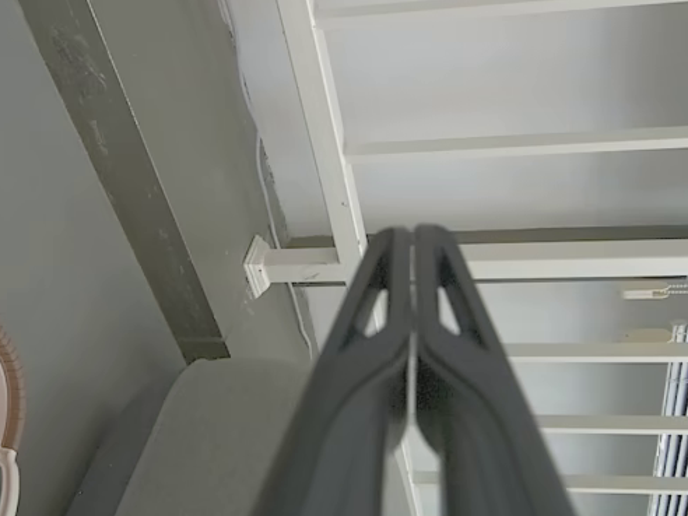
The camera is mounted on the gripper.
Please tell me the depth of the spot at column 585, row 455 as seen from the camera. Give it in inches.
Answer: The camera is 52 in from the spot at column 585, row 455.
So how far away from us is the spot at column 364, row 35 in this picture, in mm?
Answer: Around 1039 mm.
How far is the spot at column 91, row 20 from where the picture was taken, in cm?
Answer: Roughly 69 cm.
